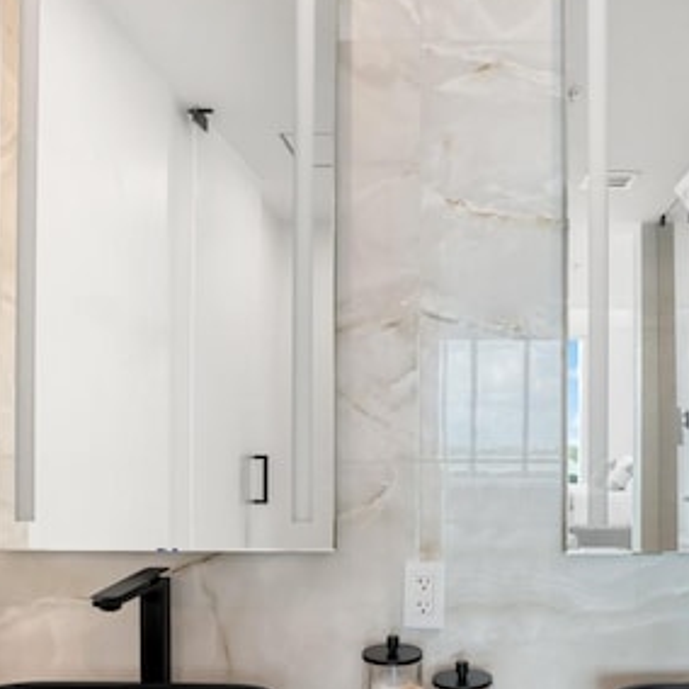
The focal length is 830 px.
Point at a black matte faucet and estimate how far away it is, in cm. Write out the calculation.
Position in the image: (149, 617)
Endpoints: (134, 573), (166, 680)
Size in the image = sqrt((166 - 134)^2 + (680 - 573)^2) = 112 px
Real size: about 14.3 cm
Depth = focal length * real size / size in the image = 830 * 14.3 / 112 = 106.0 cm
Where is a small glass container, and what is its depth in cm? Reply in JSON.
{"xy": [384, 685], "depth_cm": 102.8}
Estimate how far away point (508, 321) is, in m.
1.108
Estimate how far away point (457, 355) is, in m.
1.108
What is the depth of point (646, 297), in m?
1.096
